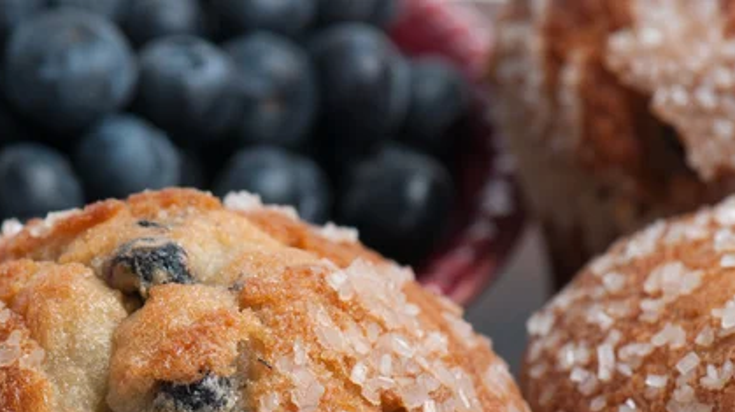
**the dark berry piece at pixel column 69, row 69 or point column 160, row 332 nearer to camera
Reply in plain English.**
In the comparison between the dark berry piece at pixel column 69, row 69 and point column 160, row 332, the closer to the camera is point column 160, row 332.

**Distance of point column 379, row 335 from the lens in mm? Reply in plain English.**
The distance between the camera and point column 379, row 335 comes out to 208 mm.

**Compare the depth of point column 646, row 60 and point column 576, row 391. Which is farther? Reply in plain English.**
Comparing how far point column 646, row 60 and point column 576, row 391 are from the camera, the farther is point column 646, row 60.

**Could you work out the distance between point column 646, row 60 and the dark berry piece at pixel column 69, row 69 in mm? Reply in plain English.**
Measured point to point, point column 646, row 60 and the dark berry piece at pixel column 69, row 69 are 74 mm apart.

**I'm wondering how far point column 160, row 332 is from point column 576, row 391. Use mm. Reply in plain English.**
The 3D distance between point column 576, row 391 and point column 160, row 332 comes to 49 mm.

